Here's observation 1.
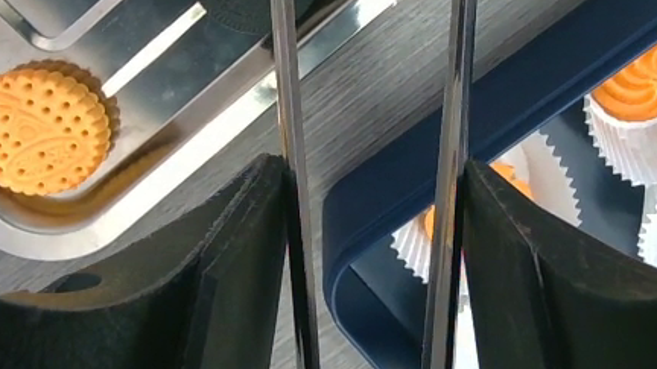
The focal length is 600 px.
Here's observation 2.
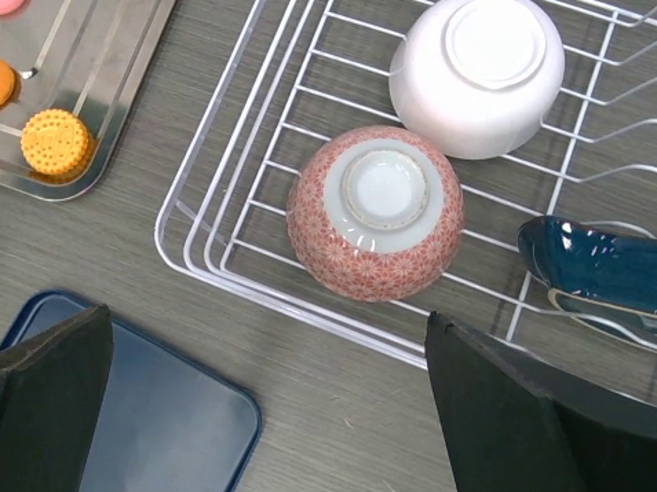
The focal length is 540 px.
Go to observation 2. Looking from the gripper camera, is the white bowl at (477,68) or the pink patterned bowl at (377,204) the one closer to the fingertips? The pink patterned bowl
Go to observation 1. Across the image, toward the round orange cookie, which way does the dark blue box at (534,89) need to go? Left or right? Left
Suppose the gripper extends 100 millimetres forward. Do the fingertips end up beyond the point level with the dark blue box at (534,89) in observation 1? Yes
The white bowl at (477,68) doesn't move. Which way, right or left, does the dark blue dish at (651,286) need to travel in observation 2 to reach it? Left
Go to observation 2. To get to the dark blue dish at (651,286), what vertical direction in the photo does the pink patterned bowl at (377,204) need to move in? Down
